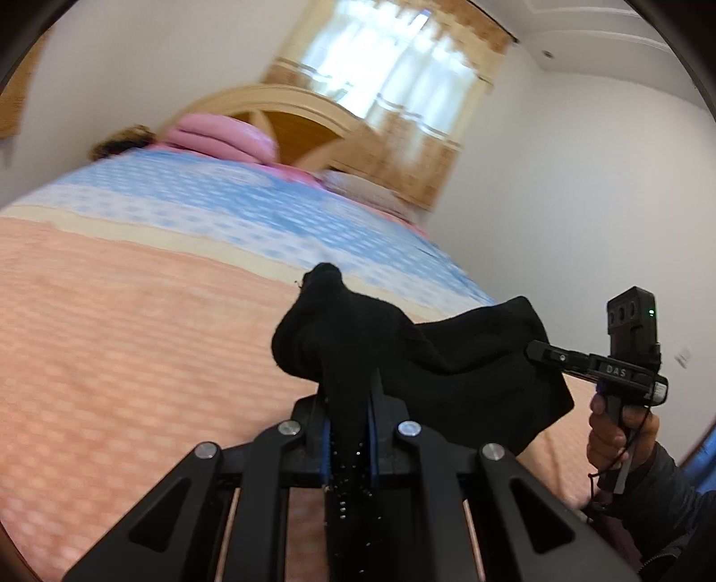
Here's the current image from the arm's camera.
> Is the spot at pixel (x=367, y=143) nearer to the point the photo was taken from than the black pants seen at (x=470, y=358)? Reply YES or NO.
NO
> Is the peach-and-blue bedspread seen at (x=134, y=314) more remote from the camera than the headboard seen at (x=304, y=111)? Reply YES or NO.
NO
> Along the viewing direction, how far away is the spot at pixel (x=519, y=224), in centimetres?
About 164.6 cm
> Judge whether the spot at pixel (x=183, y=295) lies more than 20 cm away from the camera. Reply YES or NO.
YES
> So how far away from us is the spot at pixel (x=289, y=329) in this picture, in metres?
About 0.118 m
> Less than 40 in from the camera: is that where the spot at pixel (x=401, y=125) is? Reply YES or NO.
NO
